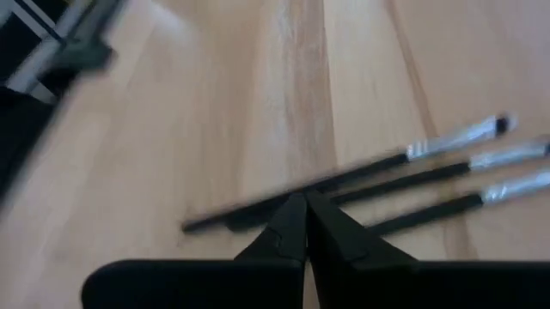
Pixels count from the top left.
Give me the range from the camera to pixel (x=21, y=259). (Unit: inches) 5.3 inches
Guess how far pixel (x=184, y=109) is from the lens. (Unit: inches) 6.6 inches
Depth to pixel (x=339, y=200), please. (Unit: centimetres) 11.9 centimetres
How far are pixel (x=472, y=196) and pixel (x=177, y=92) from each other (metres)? 0.166 metres
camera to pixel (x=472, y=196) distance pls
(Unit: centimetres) 10.9 centimetres
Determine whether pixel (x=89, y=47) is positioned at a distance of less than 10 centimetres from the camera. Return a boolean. false
